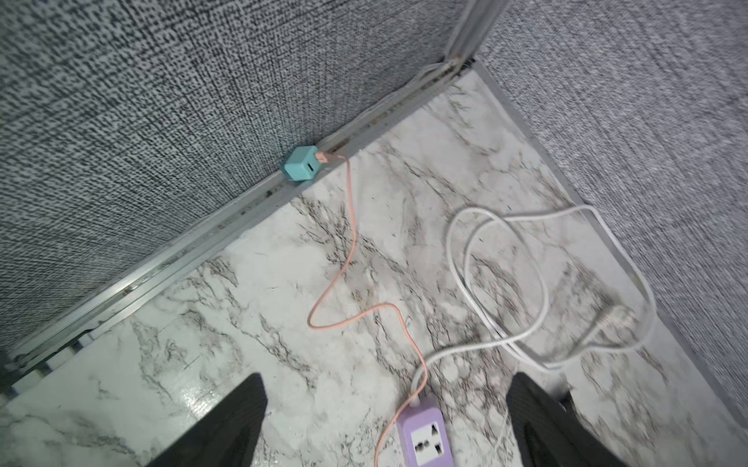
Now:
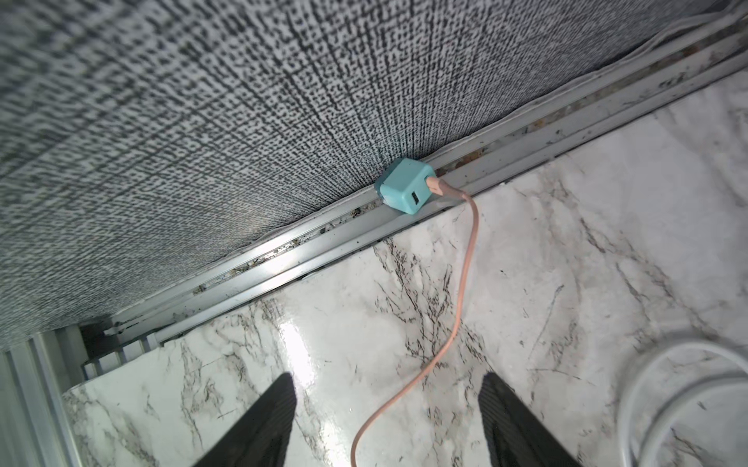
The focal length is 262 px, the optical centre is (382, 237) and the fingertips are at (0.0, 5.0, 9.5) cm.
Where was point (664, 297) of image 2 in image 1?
[451, 192]
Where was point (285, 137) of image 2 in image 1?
[225, 119]
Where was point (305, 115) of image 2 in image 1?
[238, 104]
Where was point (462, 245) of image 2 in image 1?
[346, 188]
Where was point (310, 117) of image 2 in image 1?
[240, 106]
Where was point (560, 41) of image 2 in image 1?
[367, 72]
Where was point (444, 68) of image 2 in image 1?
[310, 82]
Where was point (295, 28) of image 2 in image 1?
[241, 55]
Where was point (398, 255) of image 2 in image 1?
[308, 203]
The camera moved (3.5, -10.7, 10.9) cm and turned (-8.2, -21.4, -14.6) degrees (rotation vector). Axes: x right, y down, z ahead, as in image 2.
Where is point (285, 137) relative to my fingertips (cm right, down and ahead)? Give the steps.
Match in image 1: (225, 119)
Lens distortion: small
Corrected for the turn = (225, 119) rotated by (8.2, 21.4, 14.6) degrees = (366, 65)
Disparity in x = 366 - 285 = 81 px
Pixels from centre = 366 - 382 = -16 px
Depth = (focal length · move right - pixels from centre · move ahead) / disparity = (262 · 3.5 - (-16) · 10.9) / 81 = (917 - (-174.4)) / 81 = 1091.4 / 81 = 13.5 cm
Right of the camera ≈ -5.0 cm
Down from the camera ≈ -4.9 cm
From the fingertips = (right, down, depth) - fingertips = (-5.0, -4.9, 13.5) - (0.0, 5.0, 9.5) = (-5.0, -9.9, 4.0) cm
Would the fingertips close on that exact spot? no
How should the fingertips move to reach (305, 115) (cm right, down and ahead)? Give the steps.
Match in image 1: (238, 104)
Lens distortion: small
Corrected for the turn = (238, 104) rotated by (8.2, 21.4, 14.6) degrees = (381, 50)
Disparity in x = 381 - 305 = 76 px
Pixels from centre = 381 - 382 = -1 px
Depth = (focal length · move right - pixels from centre · move ahead) / disparity = (262 · 3.5 - (-1) · 10.9) / 76 = (917 - (-10.9)) / 76 = 927.9 / 76 = 12.2 cm
Right of the camera ≈ -3.6 cm
Down from the camera ≈ -5.4 cm
From the fingertips = (right, down, depth) - fingertips = (-3.6, -5.4, 12.2) - (0.0, 5.0, 9.5) = (-3.6, -10.4, 2.7) cm
Would the fingertips close on that exact spot? no
